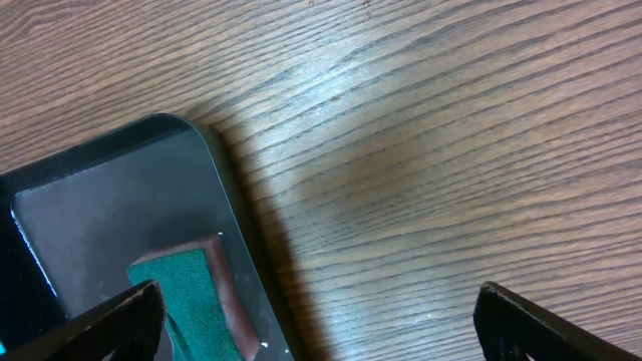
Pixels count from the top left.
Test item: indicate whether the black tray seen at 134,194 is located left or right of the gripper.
Left.
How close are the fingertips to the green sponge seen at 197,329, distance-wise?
15.1 cm.
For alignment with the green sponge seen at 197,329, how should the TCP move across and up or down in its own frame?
Left 7.8 cm, down 10.3 cm.
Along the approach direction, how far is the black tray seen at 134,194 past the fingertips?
12.7 cm.
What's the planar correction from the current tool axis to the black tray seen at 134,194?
Left 12.8 cm, down 3.1 cm.
